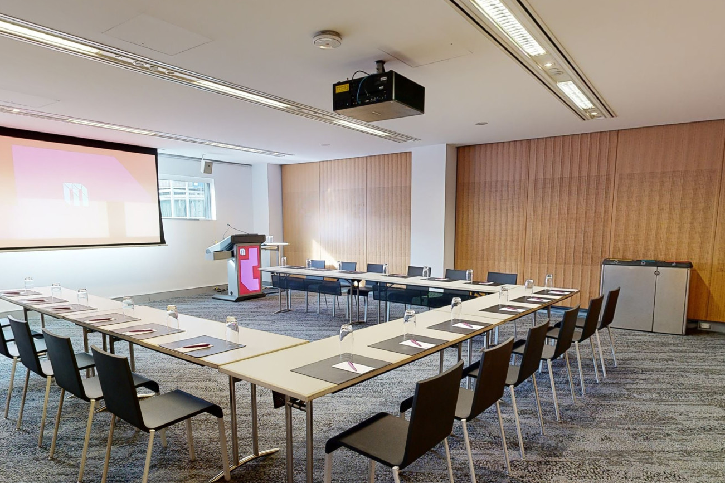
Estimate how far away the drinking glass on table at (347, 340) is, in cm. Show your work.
Edge pixels: (346, 324), (346, 360)
True size ~ 23.2 cm
Apparent size = 360 - 324 = 36 px
Focal length ~ 480 px
Depth = focal length * true size / apparent size = 480 * 23.2 / 36 = 309.3 cm
